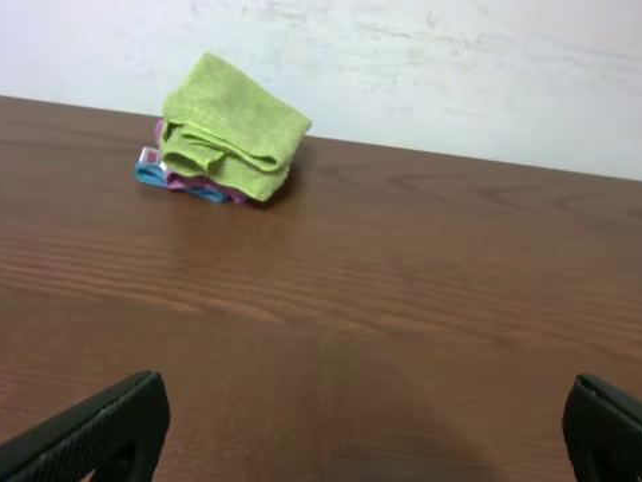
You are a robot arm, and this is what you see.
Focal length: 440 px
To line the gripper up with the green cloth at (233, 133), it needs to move 121 mm left.
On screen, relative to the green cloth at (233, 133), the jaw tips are lower.
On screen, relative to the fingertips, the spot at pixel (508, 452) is lower.
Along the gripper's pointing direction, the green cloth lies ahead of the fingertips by 338 mm.
